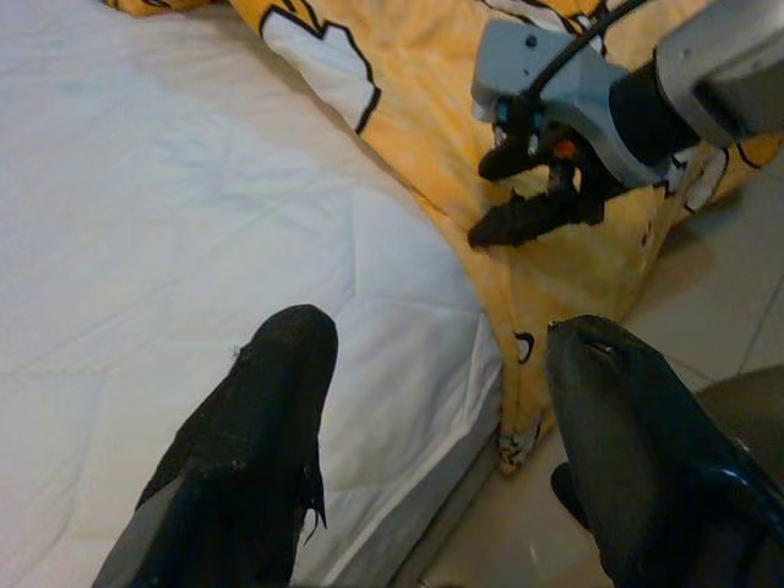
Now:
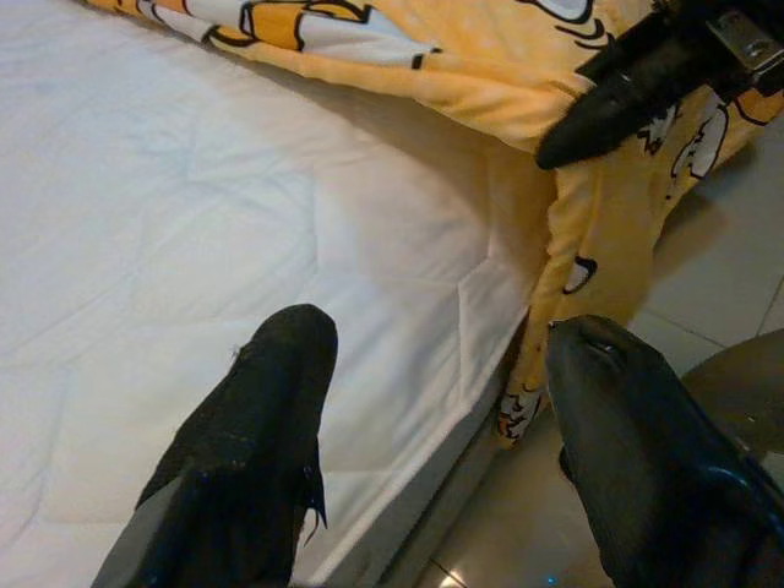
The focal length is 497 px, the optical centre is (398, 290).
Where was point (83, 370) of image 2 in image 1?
[116, 382]
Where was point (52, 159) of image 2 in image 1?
[81, 162]
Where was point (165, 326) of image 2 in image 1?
[202, 341]
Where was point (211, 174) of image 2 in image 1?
[247, 188]
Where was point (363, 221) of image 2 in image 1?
[399, 246]
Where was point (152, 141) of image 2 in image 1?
[186, 150]
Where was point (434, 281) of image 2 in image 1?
[464, 309]
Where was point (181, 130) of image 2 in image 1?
[215, 141]
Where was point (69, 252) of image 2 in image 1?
[100, 259]
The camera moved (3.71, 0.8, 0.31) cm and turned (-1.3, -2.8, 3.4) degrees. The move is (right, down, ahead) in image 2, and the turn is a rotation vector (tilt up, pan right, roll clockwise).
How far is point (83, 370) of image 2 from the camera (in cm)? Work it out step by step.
Same point in image 1: (116, 382)
Lens distortion: small
Without the rotation = (116, 382) rotated by (1.3, 2.8, -3.4) degrees = (154, 384)
Disparity in x = 154 - 83 = 71 px
Pixels from centre = 154 - 398 = -244 px
Depth = (focal length * move right - pixels from centre * move ahead) / disparity = (497 * 3.71 - (-244) * 0.31) / 71 = (1843.87 - (-75.64)) / 71 = 1919.51 / 71 = 27.0 cm
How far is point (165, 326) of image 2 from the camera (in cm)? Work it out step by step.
Same point in image 1: (202, 341)
Lens distortion: small
Without the rotation = (202, 341) rotated by (1.3, 2.8, -3.4) degrees = (233, 339)
Disparity in x = 233 - 165 = 68 px
Pixels from centre = 233 - 398 = -165 px
Depth = (focal length * move right - pixels from centre * move ahead) / disparity = (497 * 3.71 - (-165) * 0.31) / 68 = (1843.87 - (-51.15)) / 68 = 1895.02 / 68 = 27.9 cm
